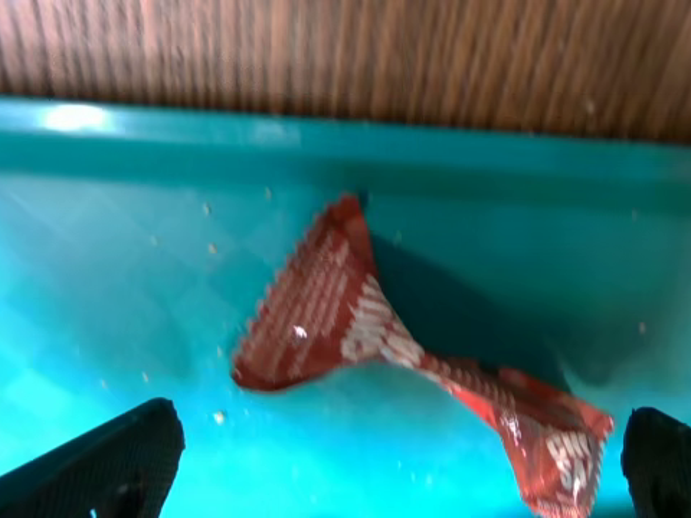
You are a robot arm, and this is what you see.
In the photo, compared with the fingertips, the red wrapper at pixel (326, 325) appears higher.
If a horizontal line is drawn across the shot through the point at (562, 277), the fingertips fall below it.
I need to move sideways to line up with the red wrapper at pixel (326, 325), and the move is 1.2 centimetres left.
